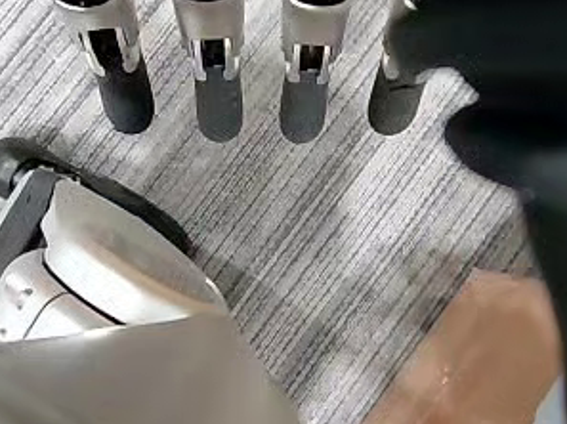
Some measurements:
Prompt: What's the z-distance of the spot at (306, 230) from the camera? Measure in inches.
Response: ~21.8 inches

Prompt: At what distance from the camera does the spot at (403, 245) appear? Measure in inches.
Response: ~22.7 inches

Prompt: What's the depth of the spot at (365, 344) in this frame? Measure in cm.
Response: ~57.1 centimeters

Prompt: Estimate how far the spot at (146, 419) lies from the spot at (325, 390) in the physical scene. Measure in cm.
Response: ~44.7 centimeters

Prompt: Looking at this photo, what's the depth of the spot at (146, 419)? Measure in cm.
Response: ~14.0 centimeters

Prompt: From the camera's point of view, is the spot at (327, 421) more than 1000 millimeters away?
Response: nope

